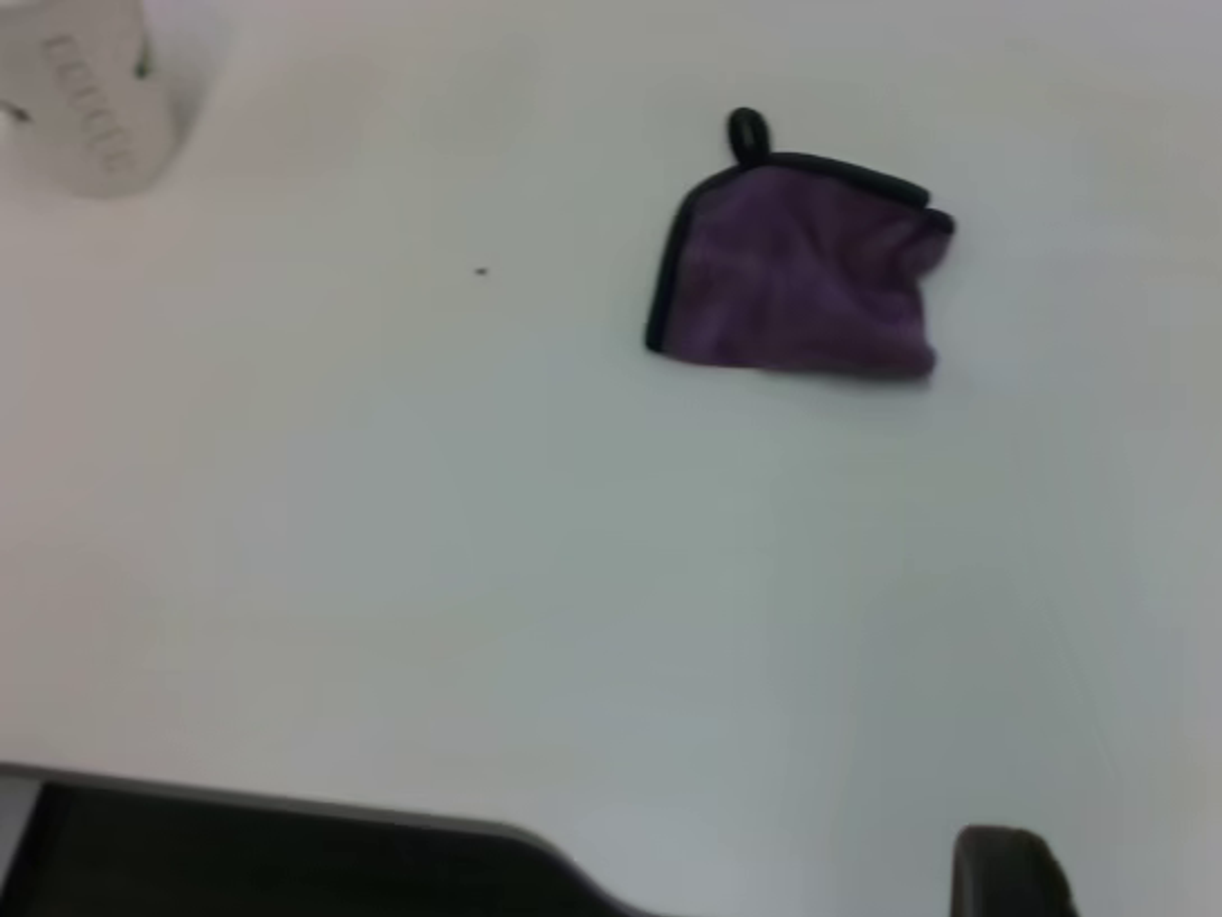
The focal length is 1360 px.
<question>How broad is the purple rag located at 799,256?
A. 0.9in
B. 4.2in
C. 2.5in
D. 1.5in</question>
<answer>B.</answer>
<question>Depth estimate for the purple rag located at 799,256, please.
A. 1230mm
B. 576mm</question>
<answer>B.</answer>
